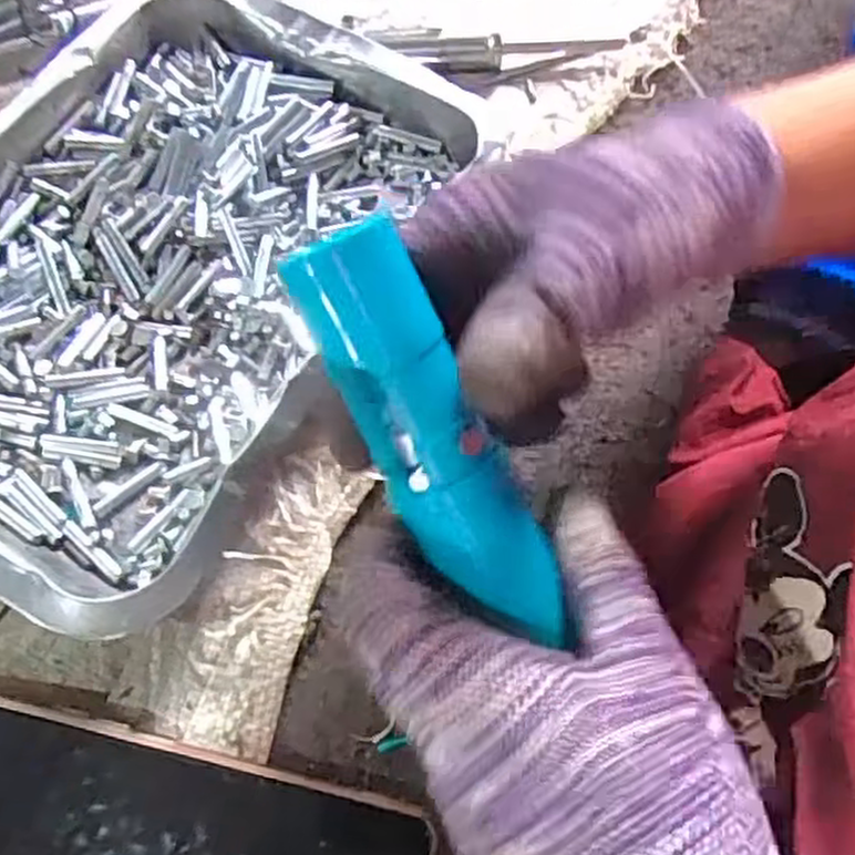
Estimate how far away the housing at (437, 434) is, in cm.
20.2
